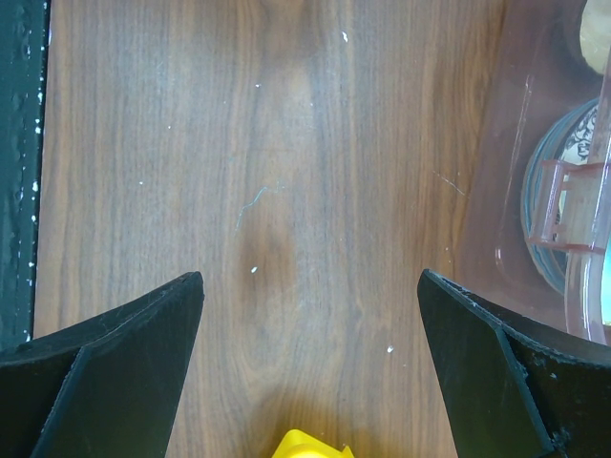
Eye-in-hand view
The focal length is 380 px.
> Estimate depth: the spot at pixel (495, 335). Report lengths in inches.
3.4
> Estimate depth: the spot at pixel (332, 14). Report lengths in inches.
12.5
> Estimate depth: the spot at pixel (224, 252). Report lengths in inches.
12.0
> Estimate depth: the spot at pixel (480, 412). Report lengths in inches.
3.7
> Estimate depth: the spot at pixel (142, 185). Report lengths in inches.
11.4
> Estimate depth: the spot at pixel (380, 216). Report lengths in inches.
13.0
